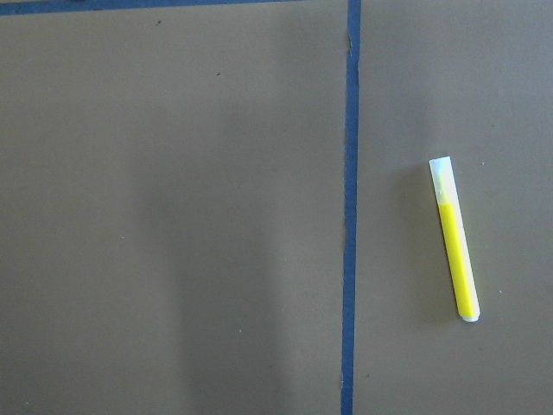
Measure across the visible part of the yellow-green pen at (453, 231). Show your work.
True size ≈ 13.3 cm
Edge pixels: (439, 158), (471, 321)
Size in pixels = √((471 − 439)² + (321 − 158)²) = 166 px
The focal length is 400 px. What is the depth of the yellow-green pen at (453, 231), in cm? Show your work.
Depth = focal length × true size ÷ size in pixels = 400 × 13.3 ÷ 166 = 32.0 cm
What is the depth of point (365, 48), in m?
0.315
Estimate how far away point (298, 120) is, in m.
0.326
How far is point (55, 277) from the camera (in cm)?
36.1
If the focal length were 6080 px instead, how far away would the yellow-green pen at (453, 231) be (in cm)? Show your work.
Depth = focal length × true size ÷ size in pixels = 6080 × 13.3 ÷ 166 = 487.1 cm
